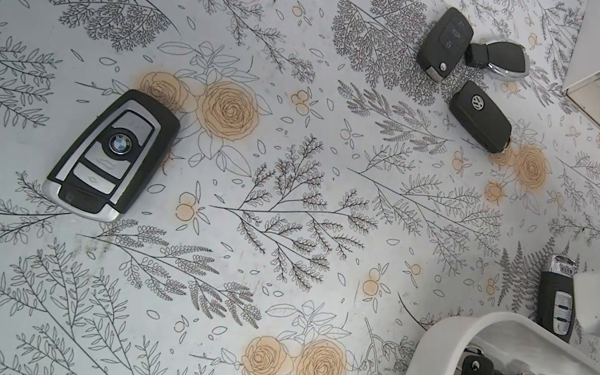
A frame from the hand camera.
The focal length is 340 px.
Q1. What distance separates pixel (519, 75) from the camera? Answer in metres.
A1. about 0.307 m

Q2. what depth is pixel (433, 113) at
Answer in metres.
A2. about 0.292 m

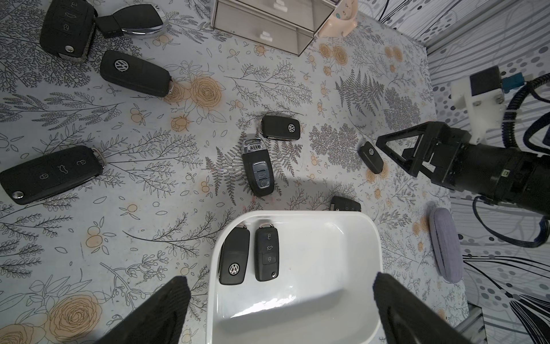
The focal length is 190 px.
Q3. What distance separates pixel (254, 228) from the camera? Answer in metres.
A3. about 0.271 m

Q4. what depth is pixel (51, 133) at
Answer in metres.
A4. about 0.194 m

